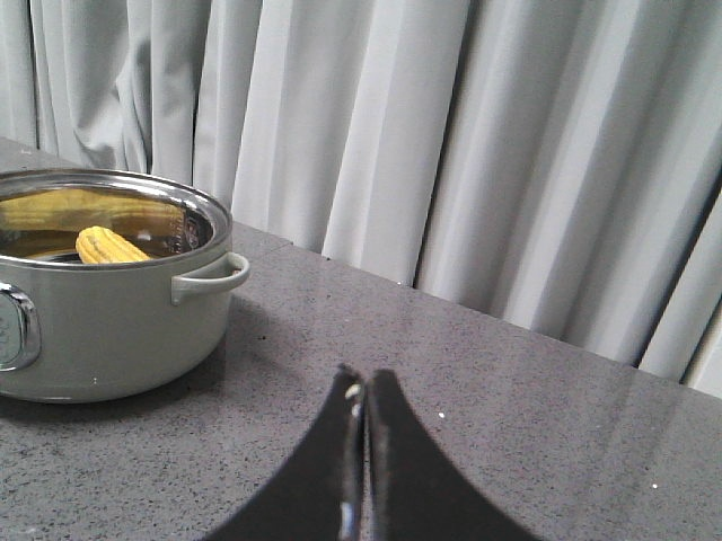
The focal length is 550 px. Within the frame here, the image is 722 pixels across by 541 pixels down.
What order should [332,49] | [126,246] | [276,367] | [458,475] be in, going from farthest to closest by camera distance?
1. [332,49]
2. [276,367]
3. [126,246]
4. [458,475]

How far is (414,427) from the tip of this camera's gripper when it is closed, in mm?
29

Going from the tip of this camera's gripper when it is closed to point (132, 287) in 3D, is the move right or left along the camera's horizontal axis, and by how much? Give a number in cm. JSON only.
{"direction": "left", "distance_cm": 17.4}

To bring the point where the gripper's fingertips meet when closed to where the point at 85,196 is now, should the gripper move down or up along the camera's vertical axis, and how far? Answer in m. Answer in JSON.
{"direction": "up", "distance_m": 0.096}

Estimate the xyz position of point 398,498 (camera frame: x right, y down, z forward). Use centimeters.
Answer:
(0.4, 3.1, 7.1)

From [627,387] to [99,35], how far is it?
964mm

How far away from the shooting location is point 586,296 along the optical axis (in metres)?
0.73

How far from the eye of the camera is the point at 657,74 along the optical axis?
24.63 inches

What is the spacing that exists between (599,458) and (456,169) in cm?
38.4

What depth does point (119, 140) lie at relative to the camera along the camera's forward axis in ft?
3.17

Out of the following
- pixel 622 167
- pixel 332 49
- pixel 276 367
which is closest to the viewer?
pixel 276 367

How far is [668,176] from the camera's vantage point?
63.8 centimetres

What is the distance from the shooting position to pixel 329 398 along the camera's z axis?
10.0 centimetres

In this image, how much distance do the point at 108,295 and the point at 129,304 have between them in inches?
0.65

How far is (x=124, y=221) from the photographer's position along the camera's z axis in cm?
59.2

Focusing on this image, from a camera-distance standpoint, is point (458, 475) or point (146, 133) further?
point (146, 133)

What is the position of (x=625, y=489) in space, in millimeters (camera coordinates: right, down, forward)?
(225, 200, 482)

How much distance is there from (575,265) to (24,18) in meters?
1.01

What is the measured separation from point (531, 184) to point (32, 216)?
0.57 m

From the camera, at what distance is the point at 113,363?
429 mm

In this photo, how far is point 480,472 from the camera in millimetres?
470

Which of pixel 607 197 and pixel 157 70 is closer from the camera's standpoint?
pixel 607 197

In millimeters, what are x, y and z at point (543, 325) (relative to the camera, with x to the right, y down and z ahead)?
(239, 89, 745)

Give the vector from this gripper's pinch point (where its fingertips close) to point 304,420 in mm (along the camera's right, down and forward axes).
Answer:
(-55, 111, 370)

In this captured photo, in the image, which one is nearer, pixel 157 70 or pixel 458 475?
pixel 458 475

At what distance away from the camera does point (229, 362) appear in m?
0.55

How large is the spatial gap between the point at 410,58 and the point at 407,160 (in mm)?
127
